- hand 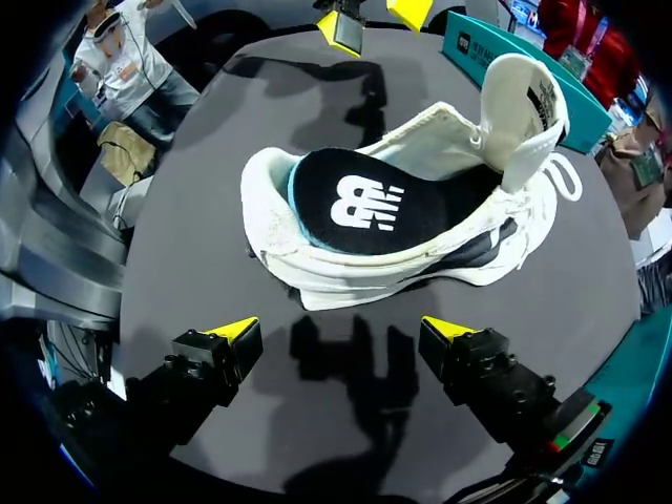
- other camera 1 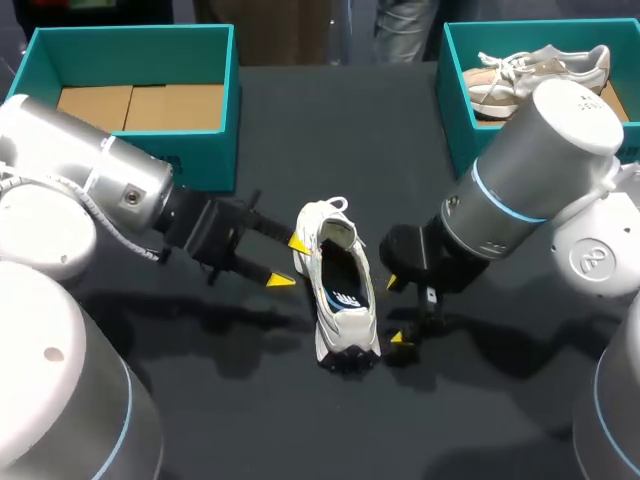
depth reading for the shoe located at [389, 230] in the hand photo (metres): 0.119
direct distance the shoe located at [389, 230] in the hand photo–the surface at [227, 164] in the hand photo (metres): 0.239
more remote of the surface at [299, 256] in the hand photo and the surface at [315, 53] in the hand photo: surface at [315, 53] in the hand photo
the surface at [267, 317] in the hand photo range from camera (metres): 0.178
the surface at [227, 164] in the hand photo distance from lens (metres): 0.252
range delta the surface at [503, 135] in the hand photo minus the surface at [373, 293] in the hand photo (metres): -0.070
